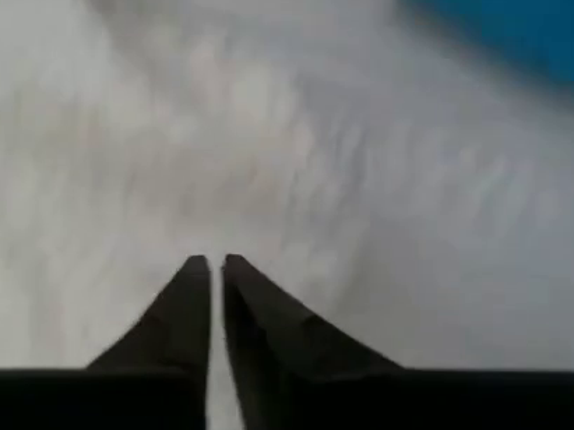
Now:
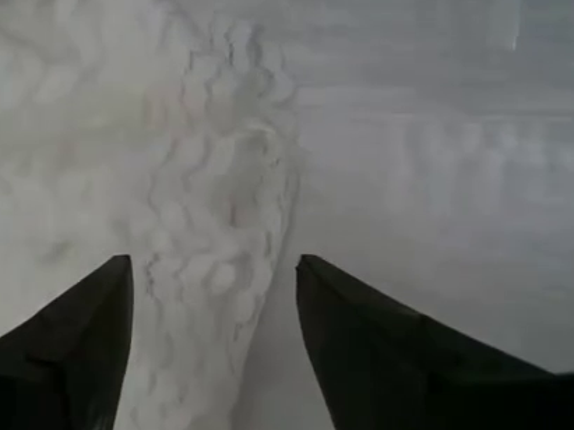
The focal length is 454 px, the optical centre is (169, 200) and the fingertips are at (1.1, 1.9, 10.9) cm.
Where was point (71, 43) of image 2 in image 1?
[202, 92]
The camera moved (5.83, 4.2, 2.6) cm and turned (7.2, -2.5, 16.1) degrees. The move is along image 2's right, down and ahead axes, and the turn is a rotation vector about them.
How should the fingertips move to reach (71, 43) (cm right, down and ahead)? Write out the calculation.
Match in image 1: (202, 92)
Lens distortion: small
Corrected for the turn = (202, 92) rotated by (-7.2, 2.5, -16.1) degrees = (198, 142)
Disparity in x = 198 − 71 = 127 px
Pixels from centre = 198 − 169 = 29 px
Depth = (focal length × move right − pixels from centre × move ahead) ÷ disparity = (454 × 5.83 − 29 × 2.6) ÷ 127 = (2646.82 − 75.4) ÷ 127 = 2571.42 ÷ 127 = 20.2 cm
Right of the camera = (x − centre x) × depth ÷ focal length = (71 − 169) × 20.2 ÷ 454 = -4.4 cm
Down from the camera = (y − centre y) × depth ÷ focal length = (43 − 200) × 20.2 ÷ 454 = -7.0 cm
From the fingertips = (right, down, depth) − fingertips = (-4.4, -7.0, 20.2) − (1.1, 1.9, 10.9) = (-5.5, -8.9, 9.3) cm
Between the fingers? no
